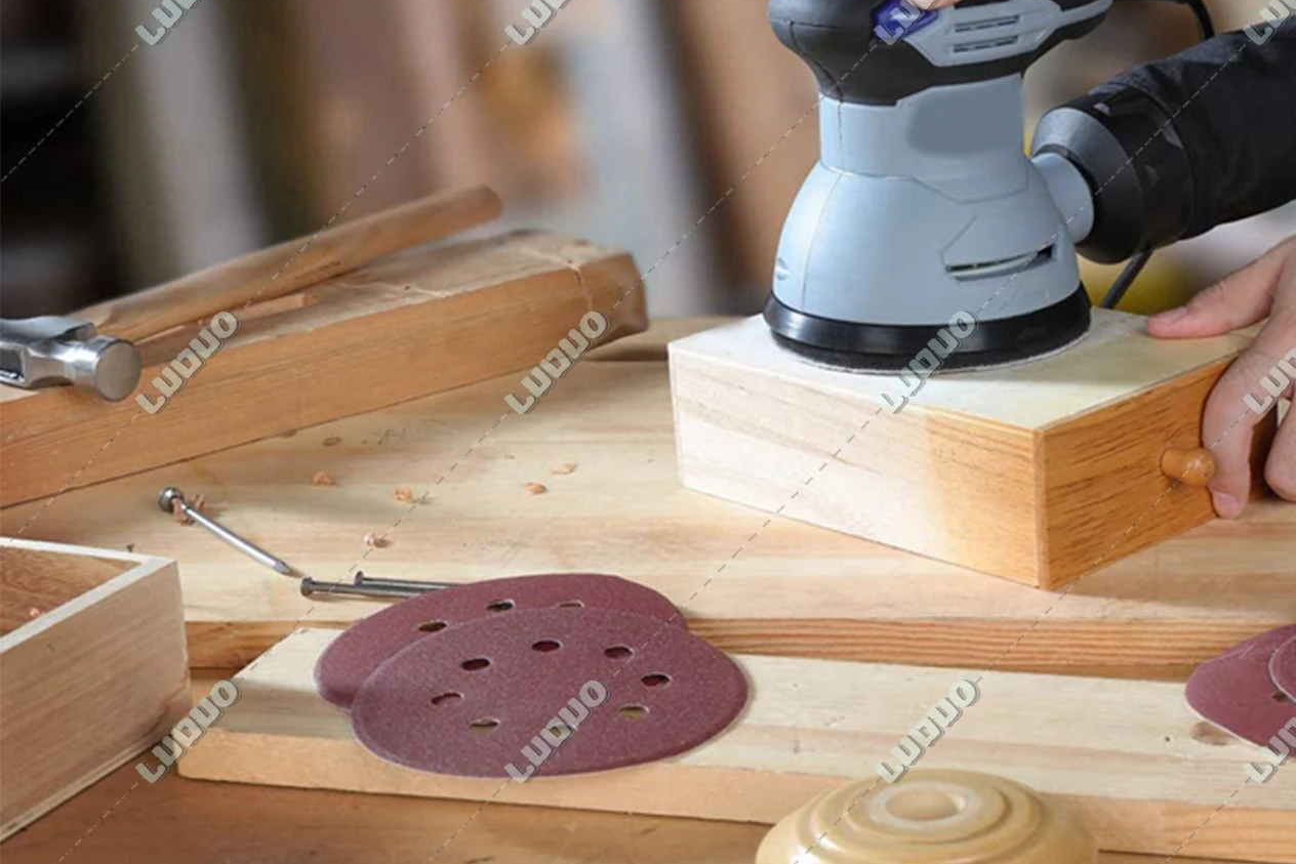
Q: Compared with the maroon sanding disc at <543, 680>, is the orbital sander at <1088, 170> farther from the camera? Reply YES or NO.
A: YES.
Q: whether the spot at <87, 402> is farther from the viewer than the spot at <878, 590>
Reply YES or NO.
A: YES.
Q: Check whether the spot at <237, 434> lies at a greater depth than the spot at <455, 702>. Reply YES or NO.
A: YES.
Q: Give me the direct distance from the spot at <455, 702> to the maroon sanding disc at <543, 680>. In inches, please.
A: 1.2 in.
